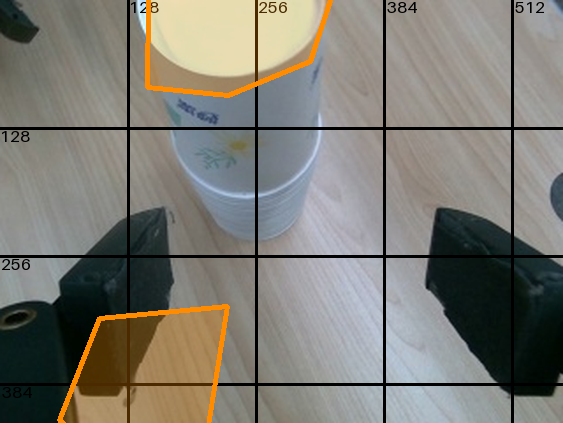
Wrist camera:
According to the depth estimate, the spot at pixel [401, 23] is 12.8 inches from the camera.
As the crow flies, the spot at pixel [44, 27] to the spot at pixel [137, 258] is 13.4 inches.
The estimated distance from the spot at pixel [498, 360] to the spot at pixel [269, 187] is 4.6 inches.
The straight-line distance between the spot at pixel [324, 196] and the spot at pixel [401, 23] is 6.6 inches.
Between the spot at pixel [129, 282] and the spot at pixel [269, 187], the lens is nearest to the spot at pixel [129, 282].
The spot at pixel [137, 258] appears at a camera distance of 3.0 inches.
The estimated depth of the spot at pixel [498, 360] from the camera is 3.0 inches.
